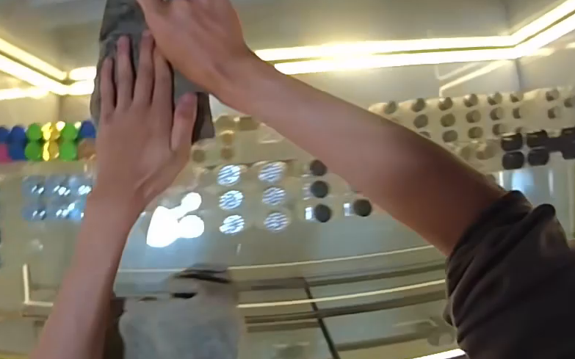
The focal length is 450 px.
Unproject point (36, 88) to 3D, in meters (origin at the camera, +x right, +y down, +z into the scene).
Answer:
(-0.523, -0.184, 0.830)

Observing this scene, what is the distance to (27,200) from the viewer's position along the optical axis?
49.5 cm

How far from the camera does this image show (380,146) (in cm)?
36.1

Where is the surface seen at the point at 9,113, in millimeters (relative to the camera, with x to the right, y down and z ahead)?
(-505, -113, 709)

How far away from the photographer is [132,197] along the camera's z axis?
1.264ft

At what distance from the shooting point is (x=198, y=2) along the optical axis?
1.222 feet

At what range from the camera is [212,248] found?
92.5 cm

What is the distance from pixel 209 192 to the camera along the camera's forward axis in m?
0.597

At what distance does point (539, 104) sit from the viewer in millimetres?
738

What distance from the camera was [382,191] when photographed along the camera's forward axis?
1.207ft

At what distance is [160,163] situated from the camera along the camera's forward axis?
0.395m
